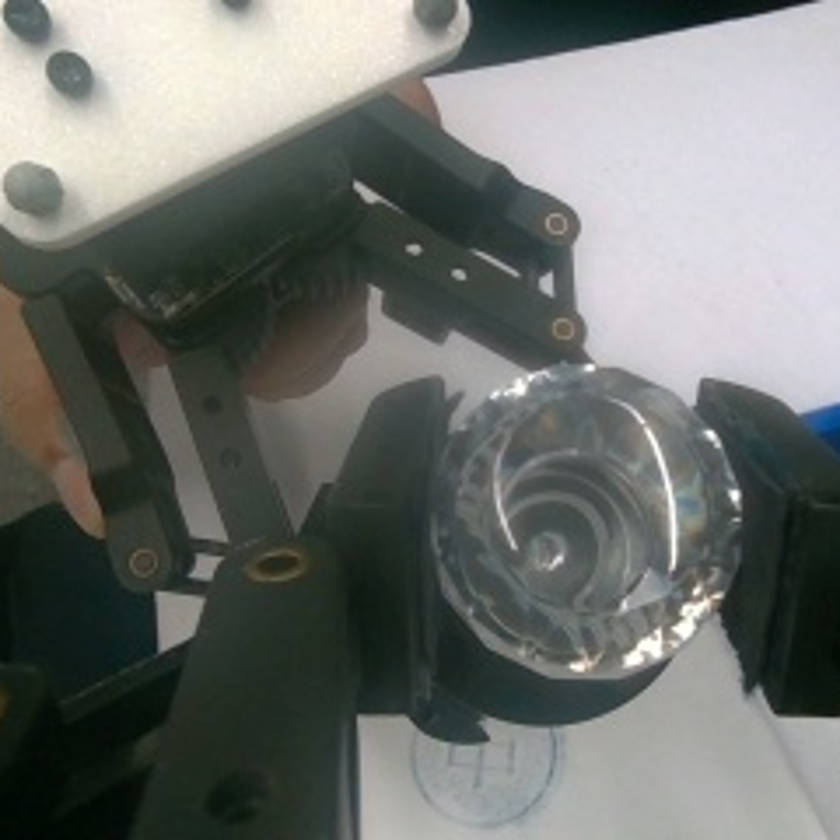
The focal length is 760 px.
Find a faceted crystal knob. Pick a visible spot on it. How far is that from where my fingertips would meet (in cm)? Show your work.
Where the fingertips would meet: at (569, 464), depth ≈ 11.2 cm
Faceted crystal knob: at (586, 491), depth ≈ 8.6 cm
Forward = object depth - fingertip depth = 8.6 - 11.2 = -2.6 cm
Right of the fingertips ≈ 0.0 cm
Down from the fingertips ≈ 0.2 cm
Distance = √(forward² + right² + down²) = √((-2.6)² + 0.0² + 0.2²) = 2.6 cm
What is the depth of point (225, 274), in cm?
13.1
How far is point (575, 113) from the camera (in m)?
0.422
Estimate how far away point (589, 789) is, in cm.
20.0
